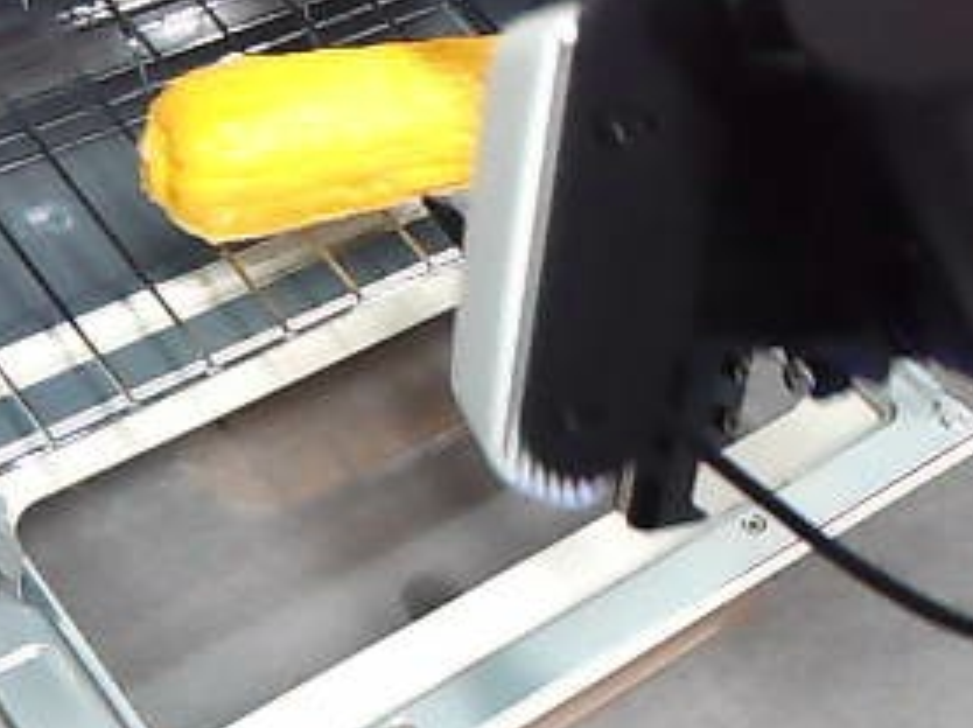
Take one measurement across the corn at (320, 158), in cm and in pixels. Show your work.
True size ≈ 4.1 cm
Endpoints: (311, 54), (326, 218)
Apparent size = √((326 - 311)² + (218 - 54)²) = 165 px
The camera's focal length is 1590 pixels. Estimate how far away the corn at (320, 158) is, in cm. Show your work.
Distance = focal length · true size / apparent size = 1590 · 4.1 / 165 = 39.5 cm
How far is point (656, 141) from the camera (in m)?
0.238
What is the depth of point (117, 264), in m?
0.488
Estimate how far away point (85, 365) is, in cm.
44.9
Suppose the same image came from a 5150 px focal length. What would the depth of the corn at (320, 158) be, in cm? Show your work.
Distance = focal length · true size / apparent size = 5150 · 4.1 / 165 = 128.0 cm
